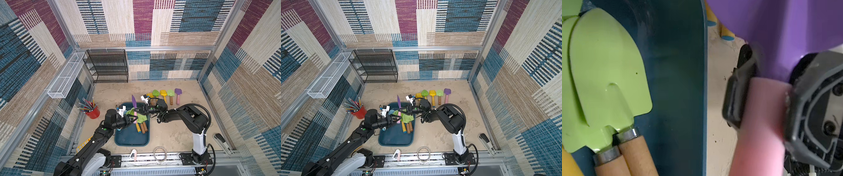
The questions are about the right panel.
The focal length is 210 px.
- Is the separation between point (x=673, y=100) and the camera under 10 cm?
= No
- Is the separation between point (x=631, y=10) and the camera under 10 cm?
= No
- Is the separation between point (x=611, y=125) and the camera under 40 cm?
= Yes
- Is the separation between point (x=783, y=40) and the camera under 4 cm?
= No
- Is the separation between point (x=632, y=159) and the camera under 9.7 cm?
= No
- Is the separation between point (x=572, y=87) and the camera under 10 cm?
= No
